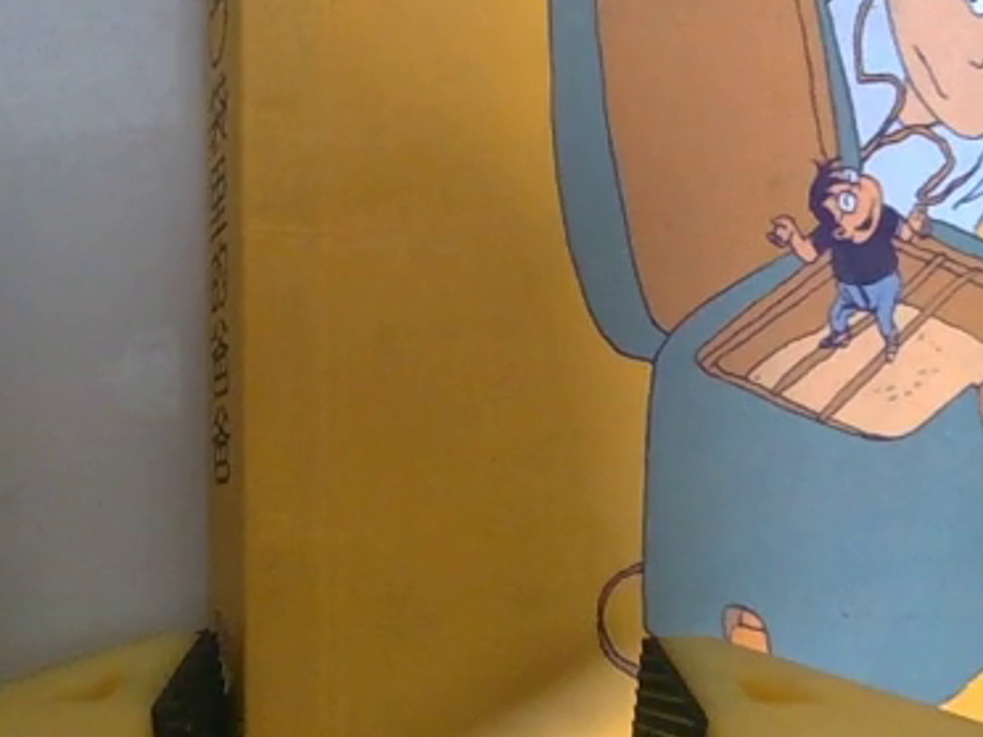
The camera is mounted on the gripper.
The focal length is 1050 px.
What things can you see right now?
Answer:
A yellow illustrated book, two gripper fingers, a pale surface
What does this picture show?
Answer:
It shows a yellow book with a cartoon cover, seen between two yellow gripper fingers with black ridged tips.
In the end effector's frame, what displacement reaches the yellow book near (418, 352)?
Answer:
Looks like 0.1 cm to the left, 2.6 cm up and 1.4 cm forward.
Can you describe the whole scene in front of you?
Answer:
A yellow book with a cartoon illustration fills most of the view, with a plain greyish surface to its left. The drawing shows a small dark-haired figure in glasses, a dark shirt and blue trousers standing in a big open blue case. Your yellow gripper fingers with black ridged tips reach in from the bottom edge.
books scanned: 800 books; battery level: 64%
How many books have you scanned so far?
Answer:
I have scanned 800 books so far.
